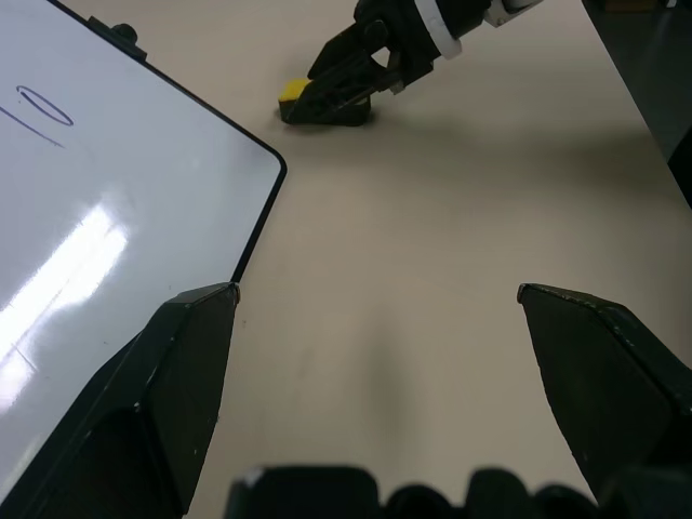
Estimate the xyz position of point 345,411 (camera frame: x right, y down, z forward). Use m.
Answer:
(0.000, 0.062, 0.175)

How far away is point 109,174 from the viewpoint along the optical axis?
7.96 inches

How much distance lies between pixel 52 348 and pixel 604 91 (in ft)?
1.281

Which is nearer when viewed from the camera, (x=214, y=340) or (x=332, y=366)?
(x=214, y=340)

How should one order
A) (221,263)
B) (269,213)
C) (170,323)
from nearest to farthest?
(170,323)
(221,263)
(269,213)

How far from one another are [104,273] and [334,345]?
0.104 metres

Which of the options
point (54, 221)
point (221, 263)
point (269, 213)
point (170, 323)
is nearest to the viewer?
point (170, 323)

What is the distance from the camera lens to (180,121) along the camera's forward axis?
244 mm

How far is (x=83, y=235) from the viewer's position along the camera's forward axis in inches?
7.14

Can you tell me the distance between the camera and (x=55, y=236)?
0.572ft

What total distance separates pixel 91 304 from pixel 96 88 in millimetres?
123

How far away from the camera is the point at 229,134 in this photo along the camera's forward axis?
0.857ft

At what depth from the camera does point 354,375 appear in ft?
0.611

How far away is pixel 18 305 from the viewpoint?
155 millimetres

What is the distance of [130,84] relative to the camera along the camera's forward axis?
0.235 metres

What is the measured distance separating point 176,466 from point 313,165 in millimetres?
241

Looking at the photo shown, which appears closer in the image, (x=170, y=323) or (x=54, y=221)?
(x=170, y=323)

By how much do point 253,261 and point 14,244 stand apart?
0.343ft

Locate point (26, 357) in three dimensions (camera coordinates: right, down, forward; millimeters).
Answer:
(-113, 34, 148)

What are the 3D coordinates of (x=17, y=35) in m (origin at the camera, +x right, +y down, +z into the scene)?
(-0.162, -0.112, 0.209)

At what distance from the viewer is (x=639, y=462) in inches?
2.49

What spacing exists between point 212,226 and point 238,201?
0.025 meters

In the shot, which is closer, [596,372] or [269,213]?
[596,372]
